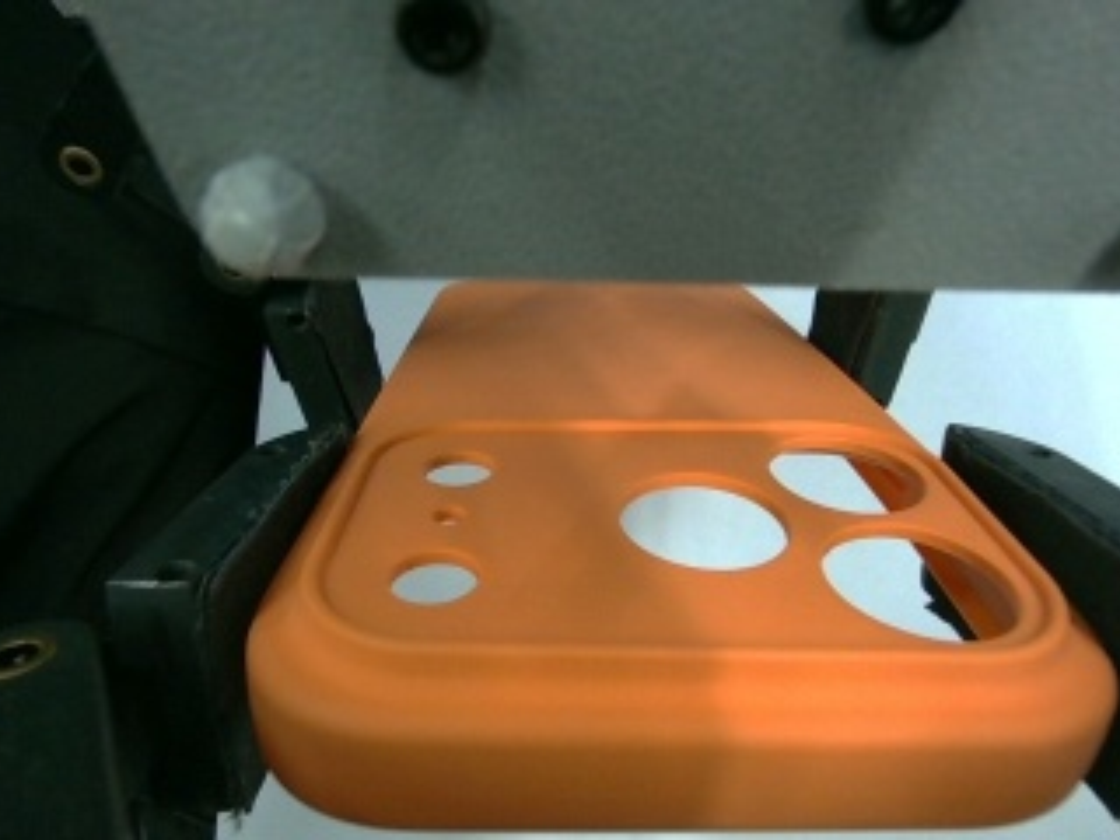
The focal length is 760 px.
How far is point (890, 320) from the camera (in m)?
0.126
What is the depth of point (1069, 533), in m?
0.071
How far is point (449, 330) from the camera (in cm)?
13.4
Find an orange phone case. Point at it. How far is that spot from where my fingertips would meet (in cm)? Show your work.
Where the fingertips would meet: at (633, 463), depth ~ 11.2 cm
Orange phone case: at (614, 691), depth ~ 5.6 cm
Forward = object depth - fingertip depth = 5.6 - 11.2 = -5.6 cm
Right of the fingertips ~ -0.6 cm
Down from the fingertips ~ 1.4 cm
Straight-line distance = sqrt(forward**2 + right**2 + down**2) = sqrt((-5.6)**2 + (-0.6)**2 + 1.4**2) = 5.8 cm
